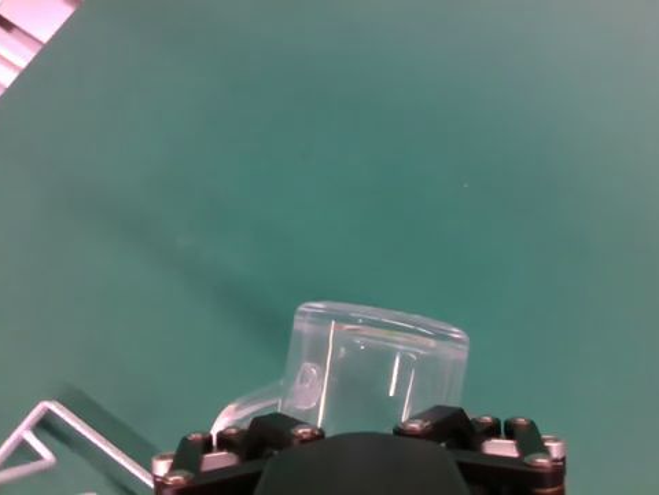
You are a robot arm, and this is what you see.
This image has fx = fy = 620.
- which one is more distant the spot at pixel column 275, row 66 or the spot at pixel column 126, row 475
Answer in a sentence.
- Comparing how far the spot at pixel column 275, row 66 and the spot at pixel column 126, row 475 are from the camera, the farther is the spot at pixel column 275, row 66.
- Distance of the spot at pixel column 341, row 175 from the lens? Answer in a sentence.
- The spot at pixel column 341, row 175 has a depth from the camera of 413 millimetres.
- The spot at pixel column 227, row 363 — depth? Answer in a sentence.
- Seen from the camera, the spot at pixel column 227, row 363 lies at a depth of 384 millimetres.
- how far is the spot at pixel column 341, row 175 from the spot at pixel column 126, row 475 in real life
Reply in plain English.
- Straight-line distance, the spot at pixel column 126, row 475 to the spot at pixel column 341, row 175: 224 millimetres.
